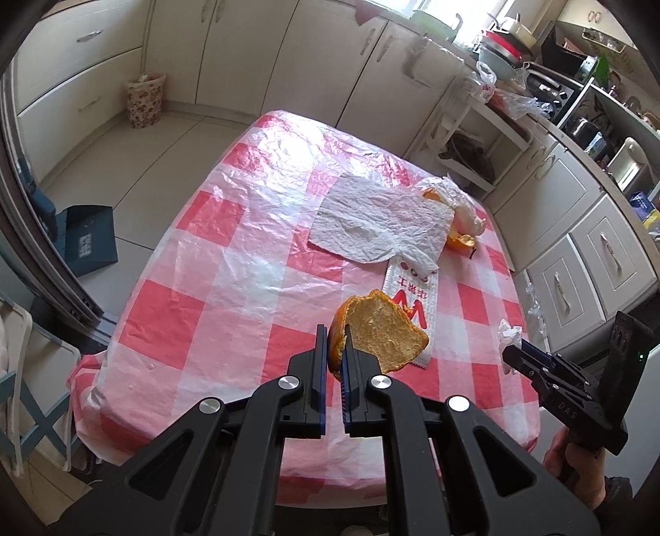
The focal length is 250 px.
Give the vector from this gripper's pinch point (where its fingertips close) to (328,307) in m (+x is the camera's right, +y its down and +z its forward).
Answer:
(0.000, -0.001, 0.084)

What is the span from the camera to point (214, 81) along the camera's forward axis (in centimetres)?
85.9

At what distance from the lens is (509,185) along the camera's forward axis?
2.818 ft

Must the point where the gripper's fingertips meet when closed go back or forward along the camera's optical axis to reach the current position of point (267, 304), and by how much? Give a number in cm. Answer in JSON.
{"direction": "forward", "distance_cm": 6.5}

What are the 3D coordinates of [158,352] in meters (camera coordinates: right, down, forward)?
(-0.117, 0.058, 0.139)

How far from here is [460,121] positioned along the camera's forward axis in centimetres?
75.8

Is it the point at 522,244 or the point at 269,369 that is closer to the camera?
the point at 269,369

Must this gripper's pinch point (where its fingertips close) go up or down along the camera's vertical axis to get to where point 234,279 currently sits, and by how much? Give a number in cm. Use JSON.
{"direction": "up", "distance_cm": 2.6}

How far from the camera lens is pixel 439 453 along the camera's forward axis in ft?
0.19

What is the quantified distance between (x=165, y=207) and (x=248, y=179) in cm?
61.6

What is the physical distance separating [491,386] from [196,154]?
113.4 centimetres

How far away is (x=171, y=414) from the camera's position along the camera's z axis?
0.12 metres

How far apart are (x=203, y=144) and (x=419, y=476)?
1187 mm

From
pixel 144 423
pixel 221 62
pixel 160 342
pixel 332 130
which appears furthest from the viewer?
pixel 221 62

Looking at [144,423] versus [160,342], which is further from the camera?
[160,342]

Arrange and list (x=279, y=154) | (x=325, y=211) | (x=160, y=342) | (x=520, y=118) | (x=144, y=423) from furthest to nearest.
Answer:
(x=520, y=118) > (x=279, y=154) > (x=325, y=211) > (x=160, y=342) > (x=144, y=423)

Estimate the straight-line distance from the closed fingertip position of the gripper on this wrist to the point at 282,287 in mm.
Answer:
89

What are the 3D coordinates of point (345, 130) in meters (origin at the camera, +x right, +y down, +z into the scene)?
(0.081, -0.647, 1.061)

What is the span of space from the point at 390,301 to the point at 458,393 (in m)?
0.15

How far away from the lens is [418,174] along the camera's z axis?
17.11 inches

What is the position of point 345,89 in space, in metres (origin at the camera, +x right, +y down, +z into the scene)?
(0.074, -0.772, 0.896)

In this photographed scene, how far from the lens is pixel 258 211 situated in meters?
0.24

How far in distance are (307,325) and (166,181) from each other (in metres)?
0.85

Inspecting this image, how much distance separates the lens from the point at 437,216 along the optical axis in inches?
12.08

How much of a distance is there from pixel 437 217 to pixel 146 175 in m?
0.95

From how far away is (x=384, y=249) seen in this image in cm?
27.1

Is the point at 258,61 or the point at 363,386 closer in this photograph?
the point at 363,386
